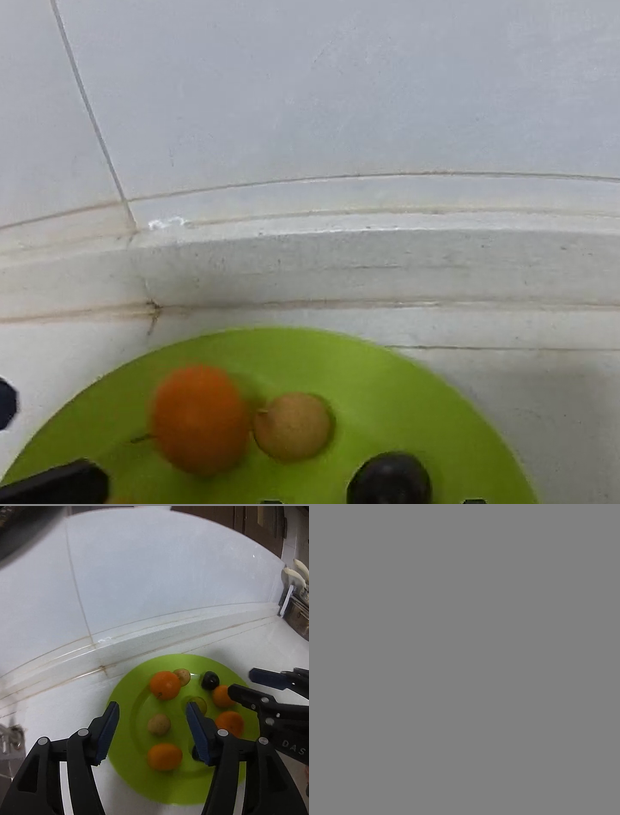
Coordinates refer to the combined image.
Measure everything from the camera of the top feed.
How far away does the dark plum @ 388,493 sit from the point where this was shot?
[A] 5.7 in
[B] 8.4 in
[A] 5.7 in
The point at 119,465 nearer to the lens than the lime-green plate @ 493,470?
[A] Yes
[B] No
[B] No
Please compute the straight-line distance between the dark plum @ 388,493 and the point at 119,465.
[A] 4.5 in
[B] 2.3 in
[A] 4.5 in
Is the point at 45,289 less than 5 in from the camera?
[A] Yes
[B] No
[B] No
